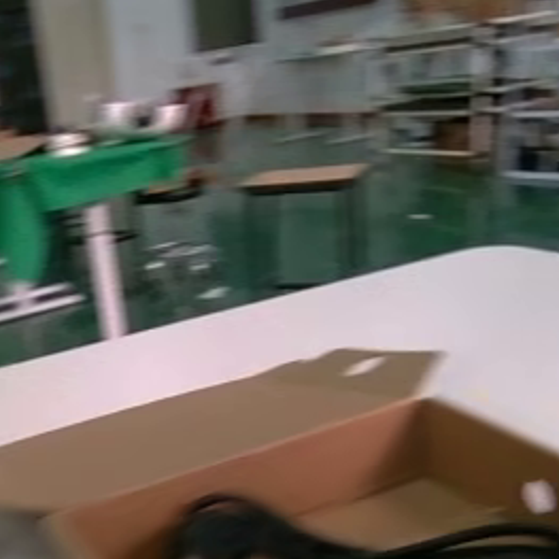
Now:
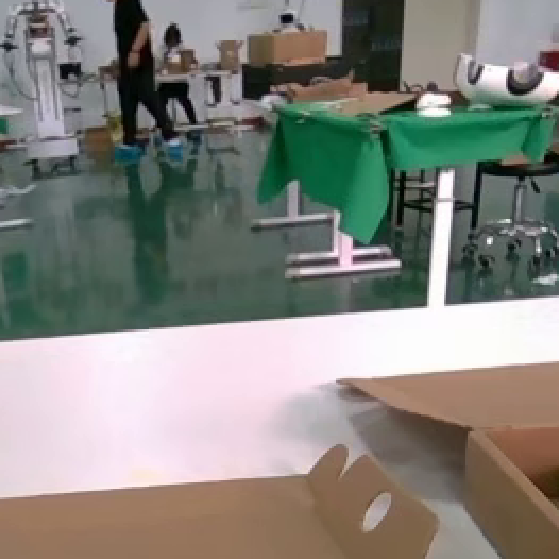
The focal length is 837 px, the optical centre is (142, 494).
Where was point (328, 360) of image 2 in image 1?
out of view
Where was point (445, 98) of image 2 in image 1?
[78, 137]
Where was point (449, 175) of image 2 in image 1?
[99, 209]
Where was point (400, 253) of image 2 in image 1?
[83, 287]
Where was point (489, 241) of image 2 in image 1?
[155, 265]
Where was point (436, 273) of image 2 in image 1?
[103, 305]
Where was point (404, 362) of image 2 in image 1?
[12, 427]
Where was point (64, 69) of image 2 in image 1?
out of view
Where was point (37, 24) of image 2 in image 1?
out of view
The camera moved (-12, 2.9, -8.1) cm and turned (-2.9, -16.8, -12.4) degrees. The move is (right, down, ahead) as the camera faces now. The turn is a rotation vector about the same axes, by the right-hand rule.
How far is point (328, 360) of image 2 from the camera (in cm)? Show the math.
In image 1: out of view, so can't triangulate
Depth by eye ≈ 73.2 cm
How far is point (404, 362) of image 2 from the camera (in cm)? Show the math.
In image 1: (12, 427)
Lens distortion: small
Without the rotation = (12, 427) rotated by (2.9, 16.8, 12.4) degrees = (280, 384)
Parallax in x = 280 - 404 = -124 px
Pixels from centre = 280 - 142 = 138 px
Depth = (focal length × move right - pixels from centre × move ahead) / parallax = (837 × (-12) - 138 × (-8.1)) / (-124) = (-10044 - (-1117.8)) / (-124) = -8926.2 / (-124) = 72.0 cm
